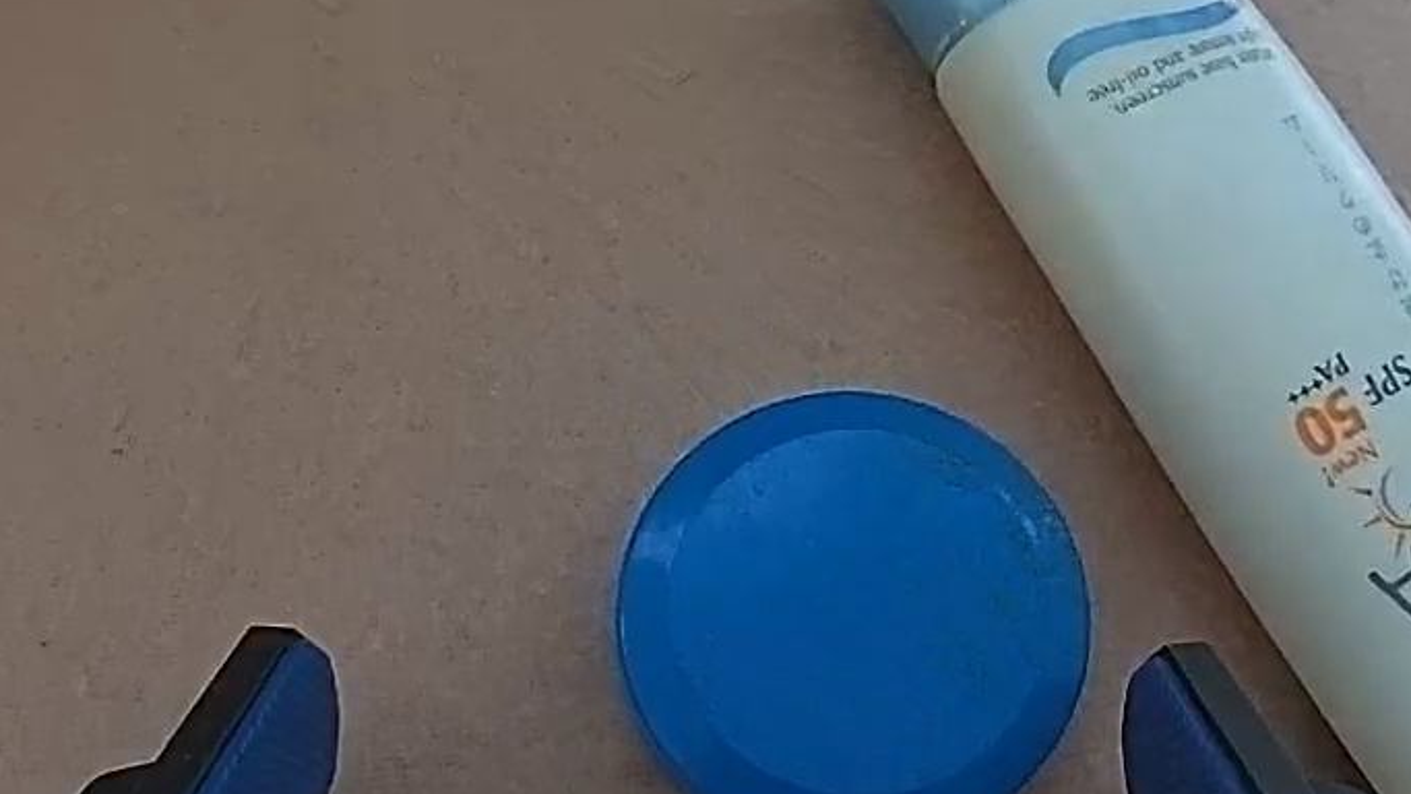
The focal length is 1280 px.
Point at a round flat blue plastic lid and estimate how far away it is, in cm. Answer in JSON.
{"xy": [854, 617], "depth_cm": 12.7}
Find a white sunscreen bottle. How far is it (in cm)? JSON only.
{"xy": [1242, 323], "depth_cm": 13.2}
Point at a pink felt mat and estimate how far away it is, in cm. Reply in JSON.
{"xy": [3, 240], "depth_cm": 15.9}
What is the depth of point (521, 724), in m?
0.134
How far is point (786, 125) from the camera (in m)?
0.173
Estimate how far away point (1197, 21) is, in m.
0.147
